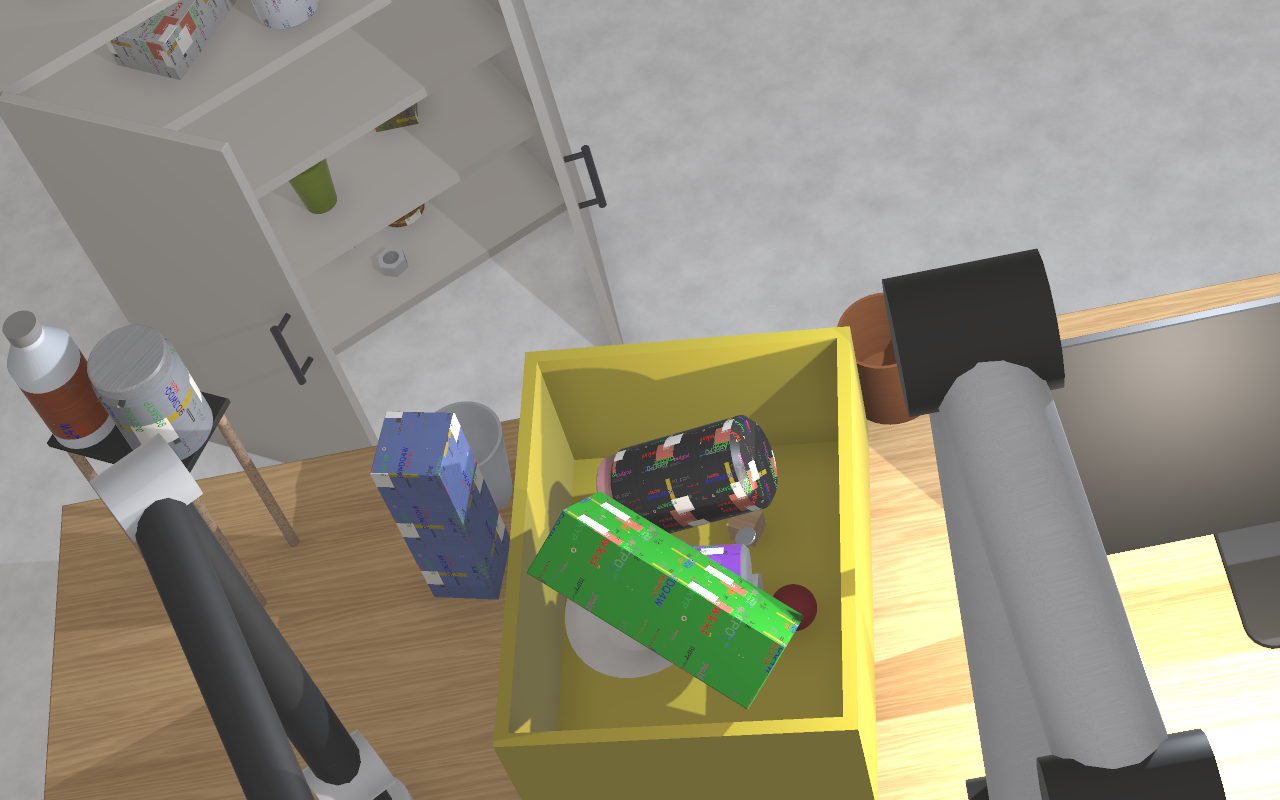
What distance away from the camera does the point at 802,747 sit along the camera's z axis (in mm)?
1797

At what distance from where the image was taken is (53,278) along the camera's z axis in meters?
3.407

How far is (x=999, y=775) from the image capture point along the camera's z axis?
5.366 ft

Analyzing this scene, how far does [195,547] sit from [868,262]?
1689 millimetres

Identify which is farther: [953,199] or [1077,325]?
[953,199]

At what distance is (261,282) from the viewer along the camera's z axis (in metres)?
2.692

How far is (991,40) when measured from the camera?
10.926ft

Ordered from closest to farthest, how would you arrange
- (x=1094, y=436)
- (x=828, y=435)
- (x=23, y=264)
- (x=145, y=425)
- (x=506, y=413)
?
(x=1094, y=436) → (x=145, y=425) → (x=828, y=435) → (x=506, y=413) → (x=23, y=264)

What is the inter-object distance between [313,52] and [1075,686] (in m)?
2.017

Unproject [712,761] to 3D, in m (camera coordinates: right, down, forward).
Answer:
(0.060, 0.298, 1.825)

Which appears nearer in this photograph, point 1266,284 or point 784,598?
point 784,598

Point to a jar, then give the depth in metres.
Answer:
(149, 390), 1.868 metres

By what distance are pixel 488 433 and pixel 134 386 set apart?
39.7 centimetres

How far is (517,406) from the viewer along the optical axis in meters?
3.105

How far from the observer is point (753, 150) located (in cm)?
329.3

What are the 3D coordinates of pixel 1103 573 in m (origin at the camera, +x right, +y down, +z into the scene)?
(0.269, 0.101, 1.288)

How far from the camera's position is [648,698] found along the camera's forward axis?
2.007 meters

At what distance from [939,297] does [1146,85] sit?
2024 millimetres
